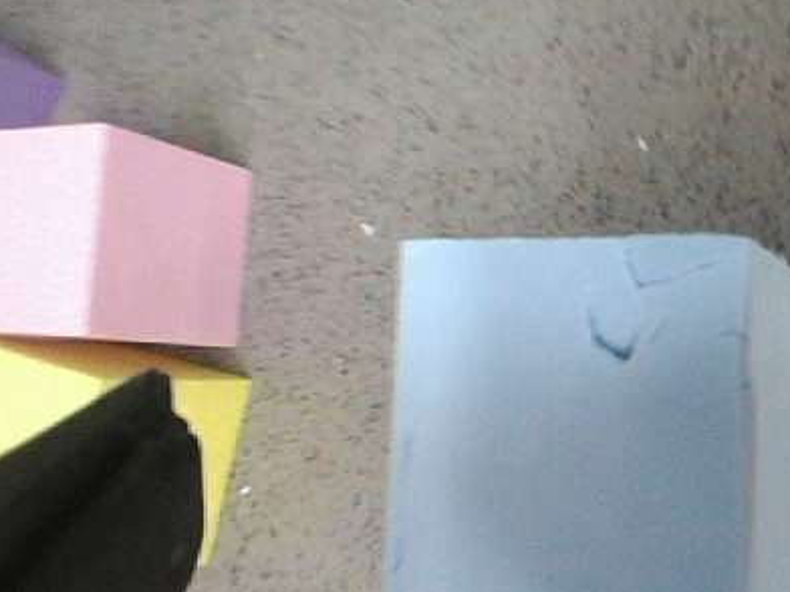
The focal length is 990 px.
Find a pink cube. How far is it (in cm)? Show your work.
Pixel: (95, 230)
Edges: (89, 337), (102, 124)
Size in the image = √((102 - 89)² + (337 - 124)²) = 213 px
True size ≈ 5.9 cm
Distance from the camera = focal length · true size / size in the image = 990 · 5.9 / 213 = 27.4 cm
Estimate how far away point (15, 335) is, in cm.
29.7
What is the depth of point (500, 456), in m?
0.154
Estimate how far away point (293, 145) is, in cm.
32.8
